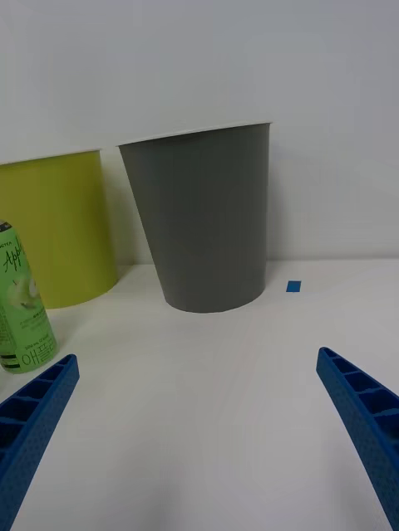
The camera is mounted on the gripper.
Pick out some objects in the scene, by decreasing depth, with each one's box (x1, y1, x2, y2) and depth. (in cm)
- blue square: [286, 280, 302, 293], 47.9 cm
- yellow-green bin: [0, 151, 117, 308], 45.9 cm
- dark gray bin: [120, 124, 269, 313], 37.4 cm
- green apple drink can: [0, 220, 57, 373], 36.0 cm

